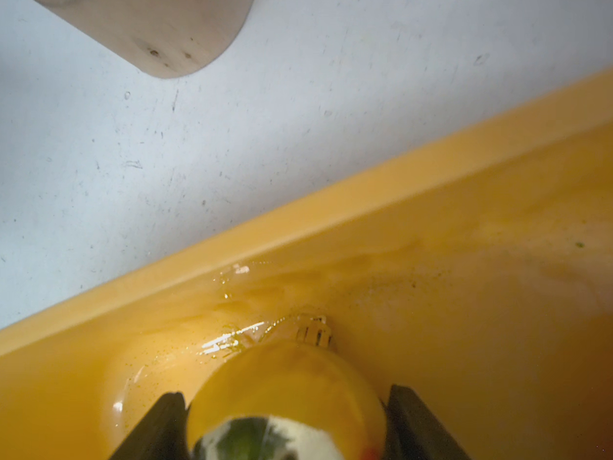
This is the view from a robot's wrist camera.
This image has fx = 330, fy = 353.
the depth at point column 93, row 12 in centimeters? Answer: Approx. 9.3 centimetres
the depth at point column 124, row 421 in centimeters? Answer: Approx. 12.5 centimetres
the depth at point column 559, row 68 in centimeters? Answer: Approx. 10.6 centimetres
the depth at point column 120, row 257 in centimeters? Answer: Approx. 13.8 centimetres
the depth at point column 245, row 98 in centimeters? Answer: Approx. 12.7 centimetres
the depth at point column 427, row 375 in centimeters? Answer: Approx. 10.9 centimetres
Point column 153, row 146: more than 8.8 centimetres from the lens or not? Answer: Yes
